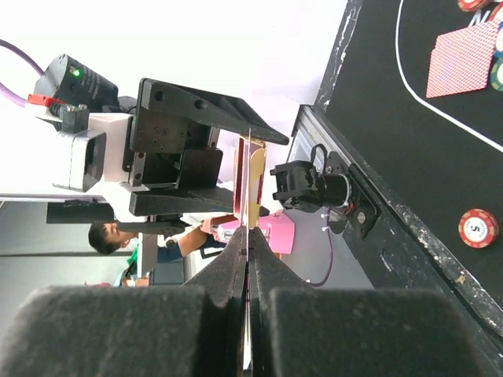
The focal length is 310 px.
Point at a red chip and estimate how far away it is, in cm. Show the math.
Pixel: (479, 228)
Edges: (478, 209), (478, 247)
Size in pixels = 247 - 209 = 38 px
True size ≈ 4.2 cm
Distance from the camera = focal length · true size / size in pixels = 310 · 4.2 / 38 = 34.3 cm
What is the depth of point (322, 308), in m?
0.033
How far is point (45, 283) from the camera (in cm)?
283.1
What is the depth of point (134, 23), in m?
0.624
